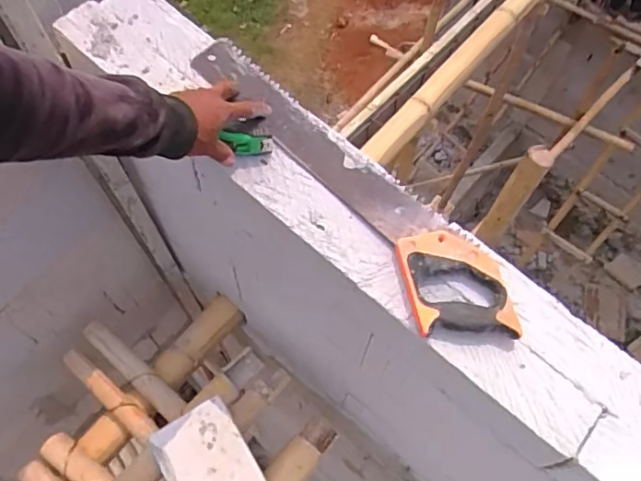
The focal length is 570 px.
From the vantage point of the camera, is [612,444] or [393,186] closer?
[612,444]

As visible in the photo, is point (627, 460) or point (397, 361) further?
point (397, 361)

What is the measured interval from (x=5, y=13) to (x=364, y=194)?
47.8 centimetres

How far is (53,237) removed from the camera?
1.06 metres

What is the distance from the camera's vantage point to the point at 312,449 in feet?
3.63

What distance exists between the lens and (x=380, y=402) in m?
1.01

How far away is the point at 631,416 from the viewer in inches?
25.04

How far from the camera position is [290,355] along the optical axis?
1288 millimetres

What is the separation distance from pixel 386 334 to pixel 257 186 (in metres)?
0.25

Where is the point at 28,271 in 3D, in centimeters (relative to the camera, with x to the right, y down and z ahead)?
(-55.3, 5.8, 107.1)

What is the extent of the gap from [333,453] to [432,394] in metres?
1.31

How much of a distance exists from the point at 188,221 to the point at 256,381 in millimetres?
366

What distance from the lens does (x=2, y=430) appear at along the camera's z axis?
127.8cm

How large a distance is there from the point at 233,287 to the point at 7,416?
23.67 inches

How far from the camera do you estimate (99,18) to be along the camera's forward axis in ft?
2.67

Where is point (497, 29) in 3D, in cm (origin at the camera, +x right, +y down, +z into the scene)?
(50.6, -60.1, 161.7)

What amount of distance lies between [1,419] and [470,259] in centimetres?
112.5

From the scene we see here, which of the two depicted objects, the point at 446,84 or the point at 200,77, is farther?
the point at 446,84

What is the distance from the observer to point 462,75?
1.59 metres

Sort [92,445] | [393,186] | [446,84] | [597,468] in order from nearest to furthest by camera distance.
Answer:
[597,468] < [393,186] < [92,445] < [446,84]

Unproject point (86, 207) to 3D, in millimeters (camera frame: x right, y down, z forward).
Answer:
(-441, -61, 1064)

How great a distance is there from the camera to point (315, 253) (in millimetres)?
712

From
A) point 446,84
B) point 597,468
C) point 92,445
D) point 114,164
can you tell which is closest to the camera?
point 597,468
